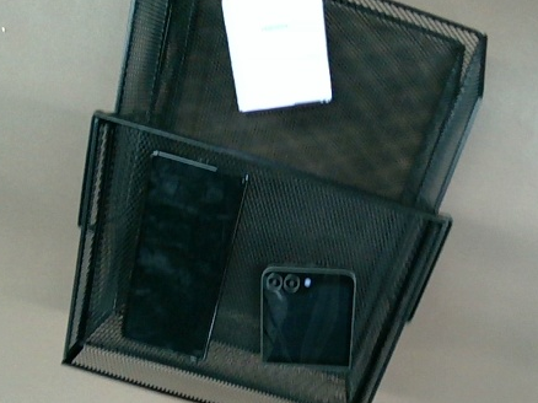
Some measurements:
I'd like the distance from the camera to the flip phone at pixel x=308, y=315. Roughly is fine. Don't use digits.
three hundred sixty-four millimetres
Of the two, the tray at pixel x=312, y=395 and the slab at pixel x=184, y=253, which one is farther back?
the tray
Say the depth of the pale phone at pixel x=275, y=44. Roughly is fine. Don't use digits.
three hundred sixty-one millimetres
